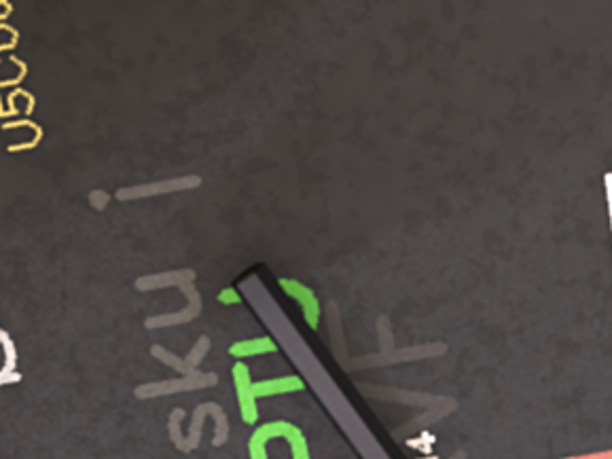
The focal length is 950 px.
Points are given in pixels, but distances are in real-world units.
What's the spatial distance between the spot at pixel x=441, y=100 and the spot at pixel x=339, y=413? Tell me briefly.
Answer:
My estimate is 0.049 metres.
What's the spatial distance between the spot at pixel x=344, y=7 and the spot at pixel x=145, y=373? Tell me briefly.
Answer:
My estimate is 0.064 metres.
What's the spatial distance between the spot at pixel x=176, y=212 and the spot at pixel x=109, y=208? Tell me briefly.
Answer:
My estimate is 0.010 metres.
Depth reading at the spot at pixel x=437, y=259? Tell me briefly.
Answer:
I'd say 0.144 metres.
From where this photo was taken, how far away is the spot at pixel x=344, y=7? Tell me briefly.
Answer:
0.135 metres from the camera.
